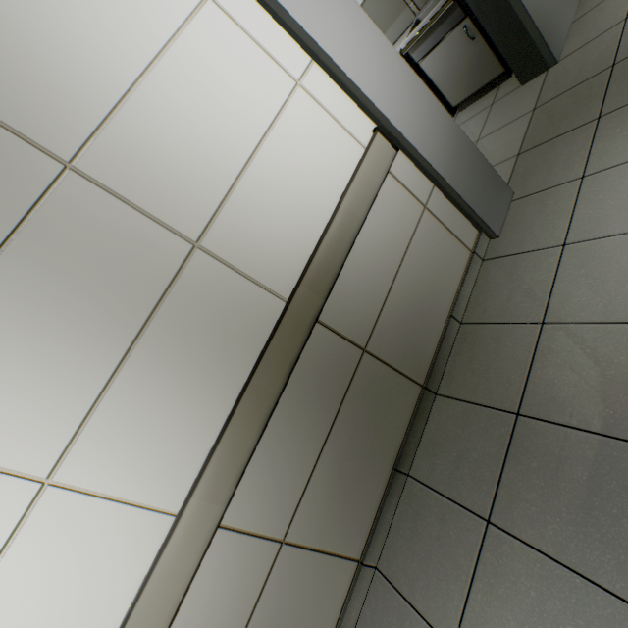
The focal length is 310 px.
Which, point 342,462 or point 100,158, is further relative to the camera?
point 342,462

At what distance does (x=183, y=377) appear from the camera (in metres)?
1.30

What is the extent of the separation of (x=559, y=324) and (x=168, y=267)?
186cm

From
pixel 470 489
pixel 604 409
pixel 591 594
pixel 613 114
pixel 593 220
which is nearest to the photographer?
pixel 591 594

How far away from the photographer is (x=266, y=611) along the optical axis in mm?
1432

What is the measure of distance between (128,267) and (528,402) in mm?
1874

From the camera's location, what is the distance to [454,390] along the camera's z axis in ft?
6.10

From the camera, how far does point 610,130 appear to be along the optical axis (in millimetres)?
1899

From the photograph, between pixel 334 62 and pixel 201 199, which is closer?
pixel 201 199

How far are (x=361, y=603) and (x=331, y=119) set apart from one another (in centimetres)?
256

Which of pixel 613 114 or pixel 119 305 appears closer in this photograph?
pixel 119 305

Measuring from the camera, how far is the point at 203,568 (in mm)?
1312

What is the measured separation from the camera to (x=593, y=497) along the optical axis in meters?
1.17

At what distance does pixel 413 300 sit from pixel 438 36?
2889 mm

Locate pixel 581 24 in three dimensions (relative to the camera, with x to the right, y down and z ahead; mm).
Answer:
(2259, -2449, 2652)

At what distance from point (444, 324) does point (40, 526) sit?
212 cm

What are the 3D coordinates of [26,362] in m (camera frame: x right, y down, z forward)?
(-0.98, 0.17, 1.07)

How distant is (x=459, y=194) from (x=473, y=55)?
213 cm

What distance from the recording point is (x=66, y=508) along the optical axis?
1.11 meters

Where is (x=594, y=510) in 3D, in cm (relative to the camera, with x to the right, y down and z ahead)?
(102, 72, 115)

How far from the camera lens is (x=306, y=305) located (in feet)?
4.96

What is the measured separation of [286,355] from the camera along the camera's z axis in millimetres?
1455

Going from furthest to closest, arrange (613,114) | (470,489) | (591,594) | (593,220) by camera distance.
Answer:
(613,114), (593,220), (470,489), (591,594)
